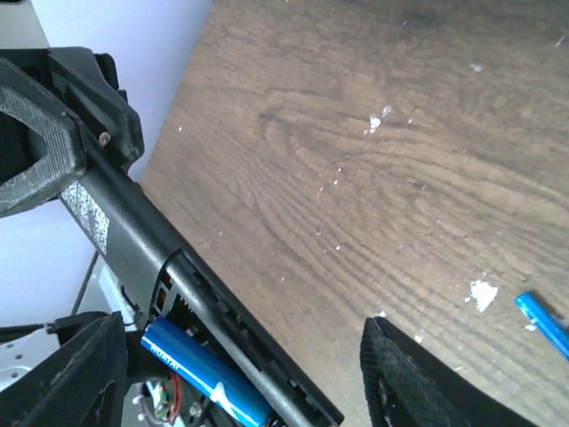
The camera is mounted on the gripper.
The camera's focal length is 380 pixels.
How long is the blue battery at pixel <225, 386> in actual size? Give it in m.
0.039 metres.
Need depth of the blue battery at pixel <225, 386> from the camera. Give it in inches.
3.9 inches.
